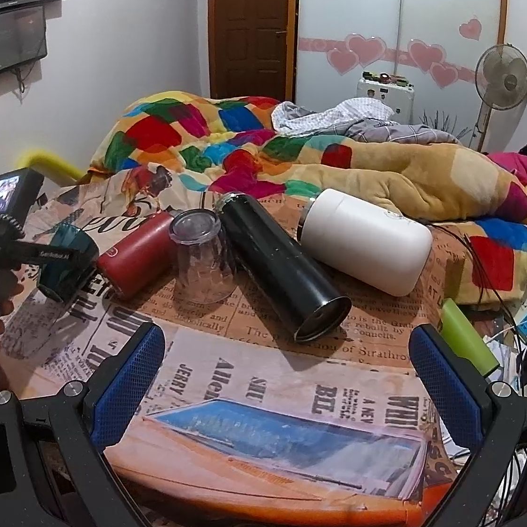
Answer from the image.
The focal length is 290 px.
What's the minimum gripper opening that fits around the white flask at (364, 240)? Roughly is fine. -> approx. 79 millimeters
Say which is nearer to the lens: the quilt-covered bed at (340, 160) or the black flask at (284, 264). -> the black flask
